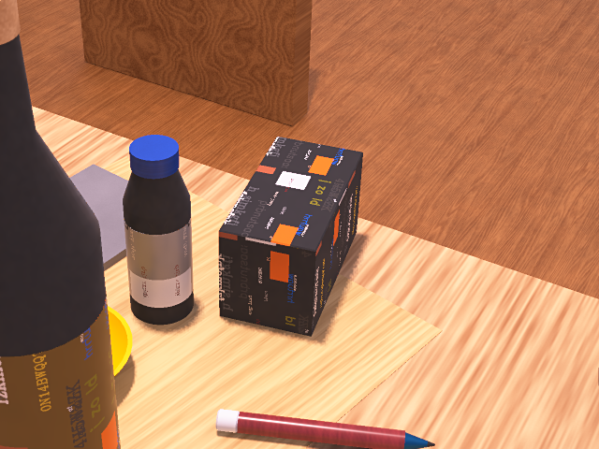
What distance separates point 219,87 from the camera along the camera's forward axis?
85.03 inches

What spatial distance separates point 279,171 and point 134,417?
0.644ft

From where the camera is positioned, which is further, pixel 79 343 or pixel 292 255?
pixel 292 255

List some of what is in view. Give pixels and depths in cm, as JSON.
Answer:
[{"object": "marker", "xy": [317, 430], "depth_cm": 61.0}, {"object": "bottle", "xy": [158, 233], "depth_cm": 65.2}]

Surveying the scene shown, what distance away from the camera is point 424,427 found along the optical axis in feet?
2.071

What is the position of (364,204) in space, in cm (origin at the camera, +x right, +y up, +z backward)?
(11.8, 3.6, -190.9)

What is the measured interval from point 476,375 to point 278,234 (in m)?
0.155

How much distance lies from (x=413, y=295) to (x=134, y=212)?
20.7 centimetres

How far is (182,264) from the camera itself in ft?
2.216

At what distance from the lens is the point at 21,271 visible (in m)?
0.431

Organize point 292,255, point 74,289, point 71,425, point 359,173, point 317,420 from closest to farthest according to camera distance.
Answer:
point 74,289 < point 71,425 < point 317,420 < point 292,255 < point 359,173

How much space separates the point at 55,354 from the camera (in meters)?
0.459

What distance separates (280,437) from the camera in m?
0.615

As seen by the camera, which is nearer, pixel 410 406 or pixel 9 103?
pixel 9 103

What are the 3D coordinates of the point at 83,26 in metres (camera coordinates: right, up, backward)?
(-0.463, 0.424, -2.260)

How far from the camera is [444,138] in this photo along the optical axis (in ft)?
6.908

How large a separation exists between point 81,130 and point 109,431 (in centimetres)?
42.8

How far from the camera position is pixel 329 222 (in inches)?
26.60
